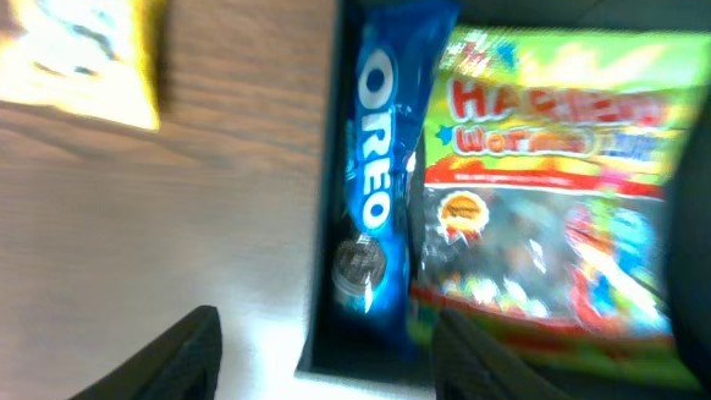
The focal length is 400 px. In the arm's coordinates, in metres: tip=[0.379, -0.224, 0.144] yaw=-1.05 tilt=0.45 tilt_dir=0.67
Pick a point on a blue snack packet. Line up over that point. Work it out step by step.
Blue snack packet: at (408, 28)
Where the gripper would land: (335, 256)
Error right in the picture ≈ 0.034 m
Error up in the picture ≈ 0.109 m
Picture right, in the arm's axes = (cos(yaw), sin(yaw)) = (cos(-1.05), sin(-1.05)) = (0.498, -0.867)
Picture up, in the arm's axes = (-sin(yaw), cos(yaw)) = (0.867, 0.498)
Move = error right × picture right + error up × picture up = 0.034 × (0.498, -0.867) + 0.109 × (0.867, 0.498) = (0.111, 0.025) m
New position = tip + move = (0.379, -0.224) + (0.111, 0.025) = (0.490, -0.199) m
Length of the move = √(0.111² + 0.025²) = 0.114 m
Lined up before the move (within 0.02 m)? 0.114 ≥ 0.02, so no
